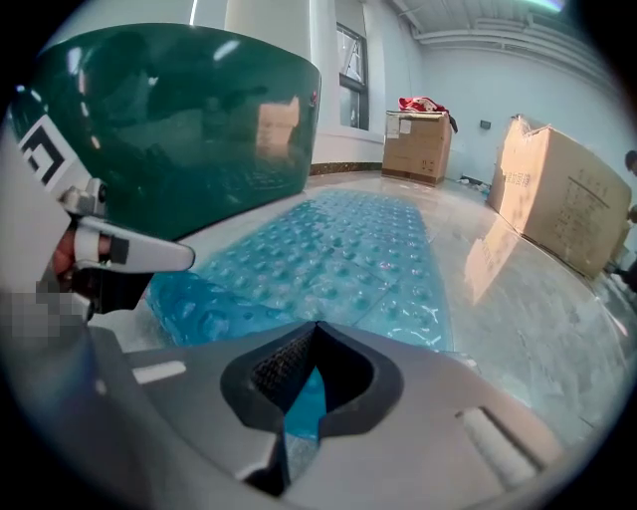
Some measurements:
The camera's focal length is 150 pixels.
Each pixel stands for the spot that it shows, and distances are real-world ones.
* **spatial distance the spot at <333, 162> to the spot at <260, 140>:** 1.003 m.
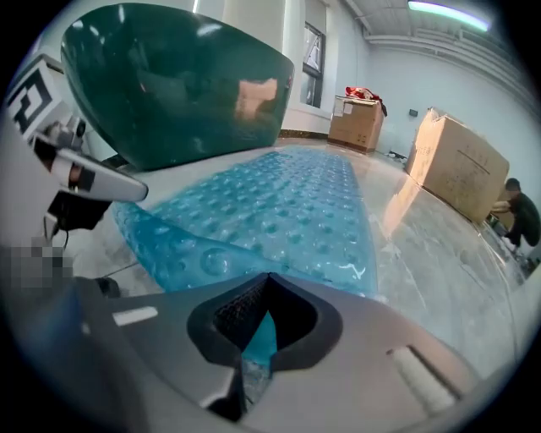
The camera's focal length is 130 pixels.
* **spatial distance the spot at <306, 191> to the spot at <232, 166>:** 0.278 m.
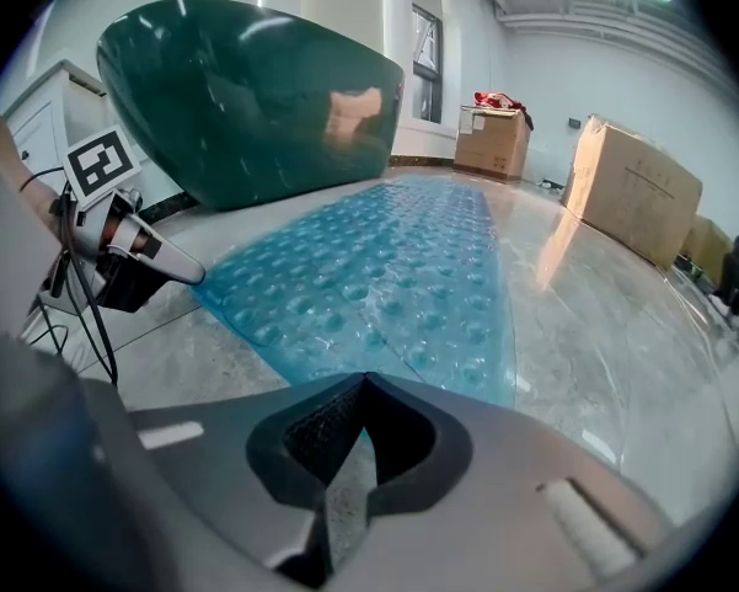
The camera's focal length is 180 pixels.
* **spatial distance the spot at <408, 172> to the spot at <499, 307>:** 1.131 m.
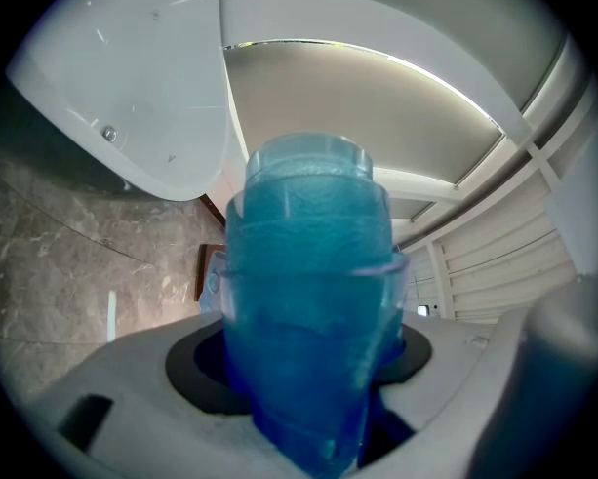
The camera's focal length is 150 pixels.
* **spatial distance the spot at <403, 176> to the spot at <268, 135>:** 1.136 m.
